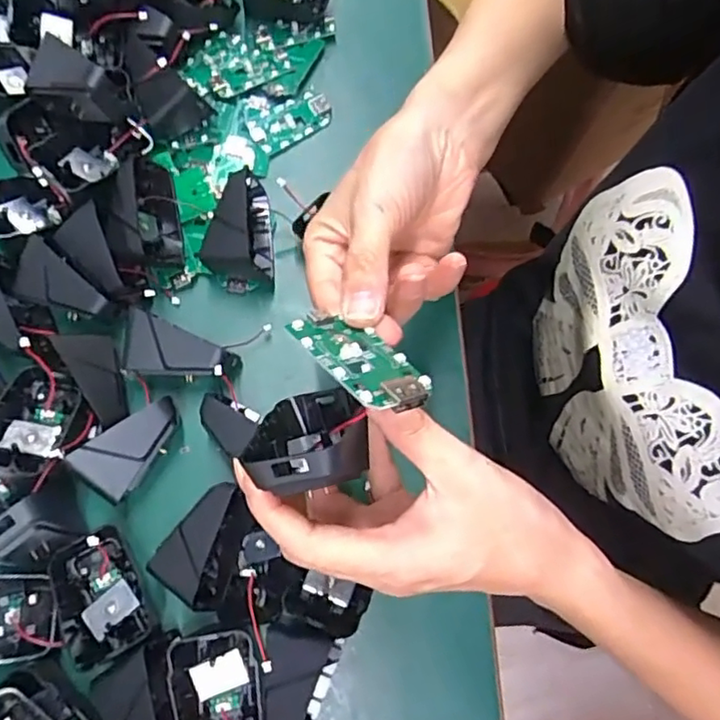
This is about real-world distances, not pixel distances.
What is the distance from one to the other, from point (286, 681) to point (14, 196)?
34.8 cm

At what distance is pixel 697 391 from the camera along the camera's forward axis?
0.887 ft

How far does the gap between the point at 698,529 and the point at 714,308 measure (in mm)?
96

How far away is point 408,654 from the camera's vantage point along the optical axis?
35.0 centimetres

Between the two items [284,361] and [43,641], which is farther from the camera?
[284,361]

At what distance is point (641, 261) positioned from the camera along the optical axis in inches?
11.29

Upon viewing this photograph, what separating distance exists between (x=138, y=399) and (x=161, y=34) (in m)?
0.264

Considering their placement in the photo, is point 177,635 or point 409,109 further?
point 177,635

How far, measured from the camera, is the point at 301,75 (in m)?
0.467

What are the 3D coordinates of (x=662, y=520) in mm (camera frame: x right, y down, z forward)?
(143, 76, 285)

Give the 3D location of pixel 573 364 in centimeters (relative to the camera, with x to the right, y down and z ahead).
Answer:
(12.1, 0.3, 34.2)

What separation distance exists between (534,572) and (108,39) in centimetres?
45.1

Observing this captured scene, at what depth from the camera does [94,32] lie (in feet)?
1.382

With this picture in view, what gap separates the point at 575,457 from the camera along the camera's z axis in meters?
0.375

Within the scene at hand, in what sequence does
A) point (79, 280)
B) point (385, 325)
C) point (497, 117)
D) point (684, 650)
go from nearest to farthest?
point (385, 325) → point (684, 650) → point (497, 117) → point (79, 280)

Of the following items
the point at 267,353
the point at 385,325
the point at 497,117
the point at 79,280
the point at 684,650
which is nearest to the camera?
the point at 385,325

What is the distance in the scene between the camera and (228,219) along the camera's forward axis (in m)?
0.391

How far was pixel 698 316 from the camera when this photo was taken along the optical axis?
271mm

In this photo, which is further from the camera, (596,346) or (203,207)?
(203,207)

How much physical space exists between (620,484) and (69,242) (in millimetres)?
356

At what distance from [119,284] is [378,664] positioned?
27.5 cm

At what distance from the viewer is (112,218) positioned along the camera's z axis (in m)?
0.387

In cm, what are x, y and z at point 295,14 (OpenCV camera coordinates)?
(-5.1, -27.0, 47.4)
